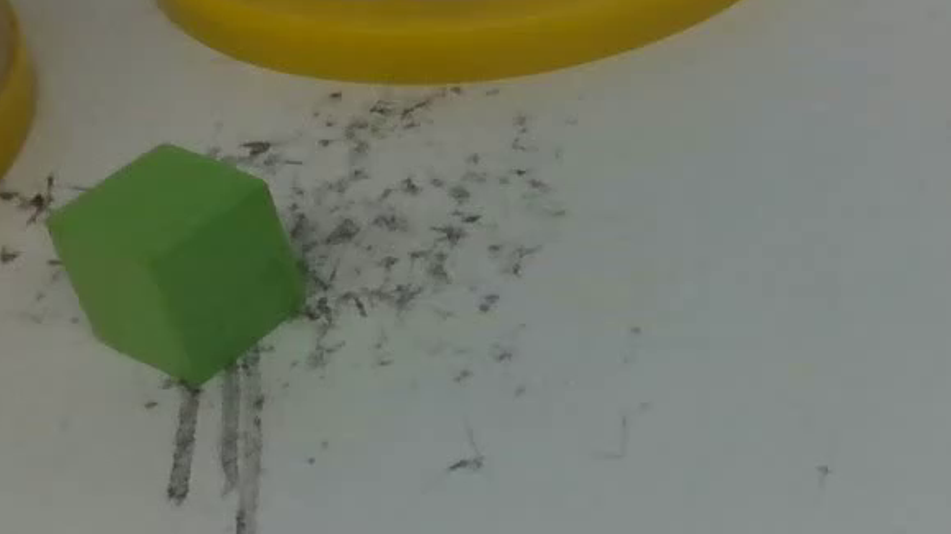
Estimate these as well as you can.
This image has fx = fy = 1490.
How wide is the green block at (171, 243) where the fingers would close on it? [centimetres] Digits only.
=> 5
